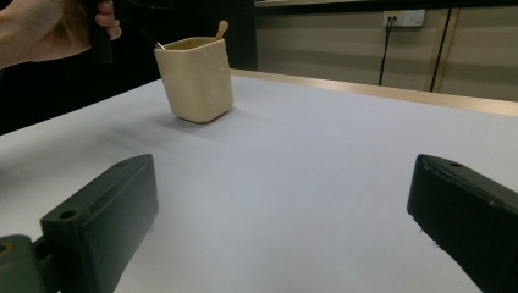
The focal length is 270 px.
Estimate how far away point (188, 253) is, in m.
0.208
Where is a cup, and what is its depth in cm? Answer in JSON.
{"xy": [194, 77], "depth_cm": 36.0}
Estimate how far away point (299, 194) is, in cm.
24.9
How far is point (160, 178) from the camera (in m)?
0.295
